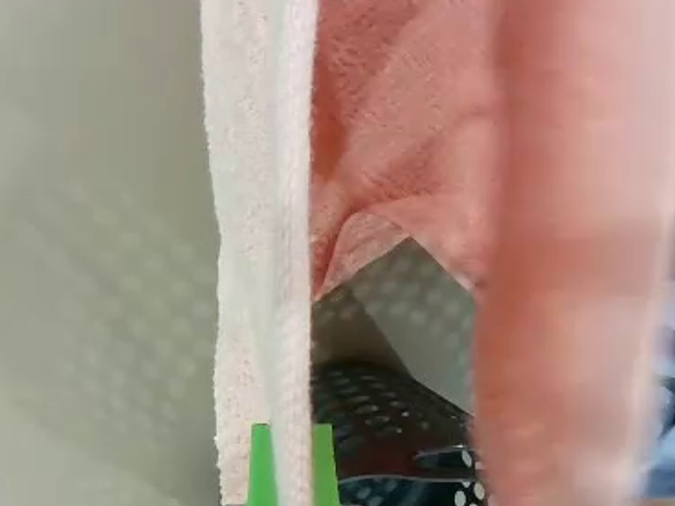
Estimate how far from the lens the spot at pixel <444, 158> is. Approximately 47.5 centimeters.
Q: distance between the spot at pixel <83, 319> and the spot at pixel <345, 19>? Approximately 28.9 centimeters.
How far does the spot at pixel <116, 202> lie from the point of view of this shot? Approximately 44.8 centimeters.
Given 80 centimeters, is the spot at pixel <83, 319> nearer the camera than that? Yes.
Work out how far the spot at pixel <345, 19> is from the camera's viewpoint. Approximately 45.7 centimeters.
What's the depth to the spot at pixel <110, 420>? Approximately 47.7 centimeters.
